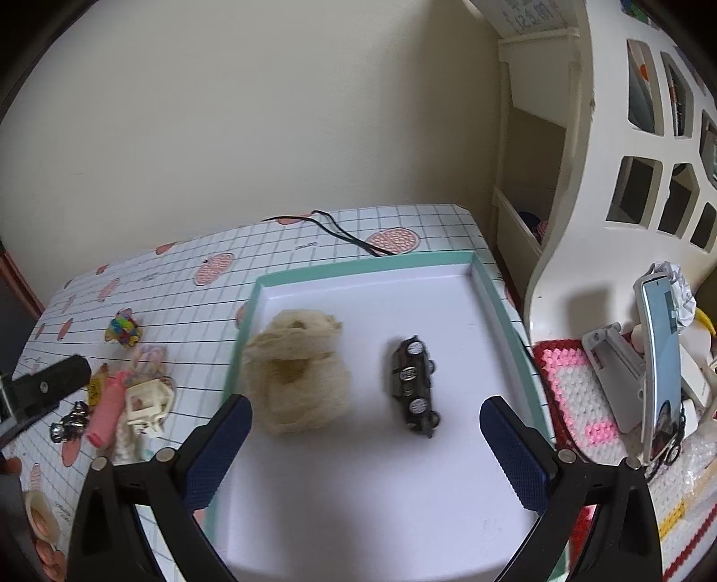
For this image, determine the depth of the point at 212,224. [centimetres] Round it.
About 50 cm
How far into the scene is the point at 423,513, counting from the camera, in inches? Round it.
About 6 in
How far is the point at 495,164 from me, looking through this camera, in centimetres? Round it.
About 39 cm
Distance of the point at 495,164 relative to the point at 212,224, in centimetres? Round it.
About 57 cm
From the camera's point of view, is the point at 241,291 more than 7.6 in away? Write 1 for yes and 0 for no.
1
